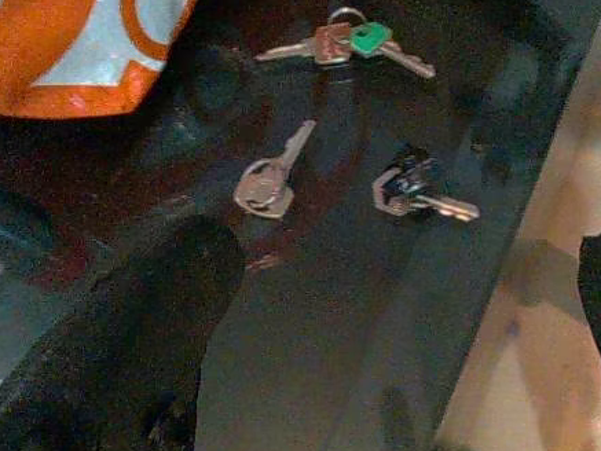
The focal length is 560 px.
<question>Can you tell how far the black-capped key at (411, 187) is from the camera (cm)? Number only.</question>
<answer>21.8</answer>
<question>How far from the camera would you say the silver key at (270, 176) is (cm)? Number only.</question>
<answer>23.9</answer>
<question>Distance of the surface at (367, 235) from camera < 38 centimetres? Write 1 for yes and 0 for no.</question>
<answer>1</answer>
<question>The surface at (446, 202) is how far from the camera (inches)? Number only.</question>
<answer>8.3</answer>
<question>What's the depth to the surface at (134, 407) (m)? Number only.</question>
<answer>0.068</answer>
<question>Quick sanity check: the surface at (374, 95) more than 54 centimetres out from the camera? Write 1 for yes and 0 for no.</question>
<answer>0</answer>
